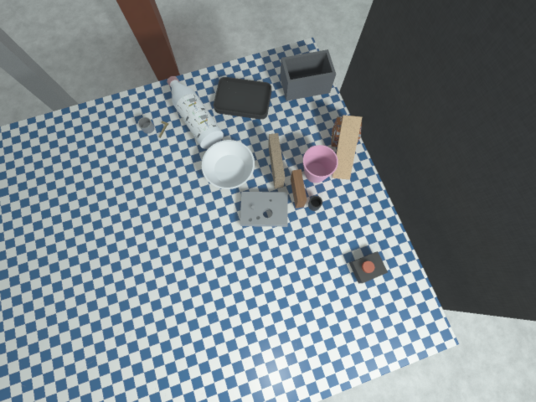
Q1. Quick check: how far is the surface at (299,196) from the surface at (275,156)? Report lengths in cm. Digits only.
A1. 12

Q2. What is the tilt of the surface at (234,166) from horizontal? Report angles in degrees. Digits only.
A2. 0

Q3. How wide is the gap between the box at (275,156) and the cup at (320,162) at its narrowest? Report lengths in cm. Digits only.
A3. 5

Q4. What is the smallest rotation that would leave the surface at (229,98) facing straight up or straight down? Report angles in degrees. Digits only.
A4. 0

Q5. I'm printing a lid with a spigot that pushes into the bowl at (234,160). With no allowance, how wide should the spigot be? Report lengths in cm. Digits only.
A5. 13

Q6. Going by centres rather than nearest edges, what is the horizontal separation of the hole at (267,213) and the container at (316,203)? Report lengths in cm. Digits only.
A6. 13

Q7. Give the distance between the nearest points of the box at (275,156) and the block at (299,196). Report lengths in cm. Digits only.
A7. 2

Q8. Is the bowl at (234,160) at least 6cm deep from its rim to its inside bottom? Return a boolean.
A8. false

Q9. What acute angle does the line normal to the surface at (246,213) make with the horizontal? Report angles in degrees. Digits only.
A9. 89

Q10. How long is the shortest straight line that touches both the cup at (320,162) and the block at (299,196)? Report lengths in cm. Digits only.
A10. 1

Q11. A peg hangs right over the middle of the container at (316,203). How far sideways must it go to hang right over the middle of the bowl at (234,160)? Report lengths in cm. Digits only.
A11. 25

